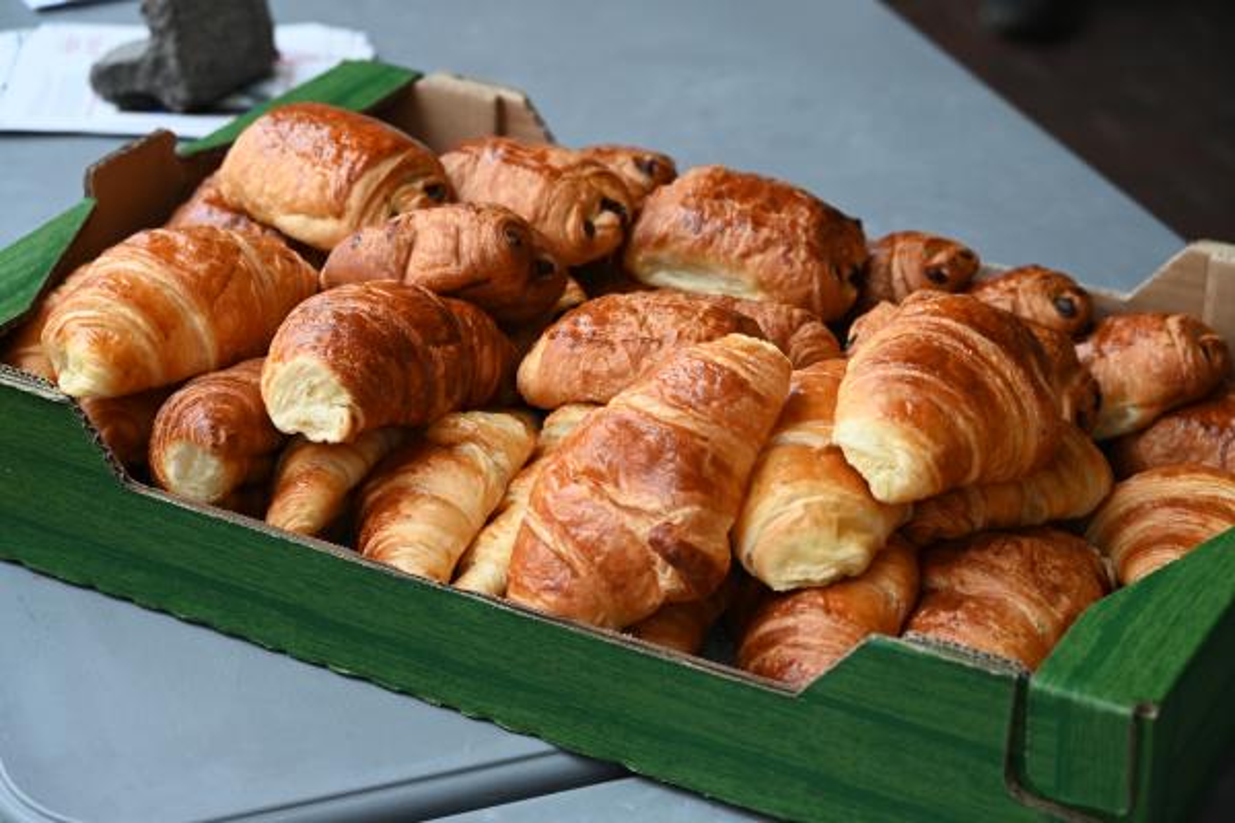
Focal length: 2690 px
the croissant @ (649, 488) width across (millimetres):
74
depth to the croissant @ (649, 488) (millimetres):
1004
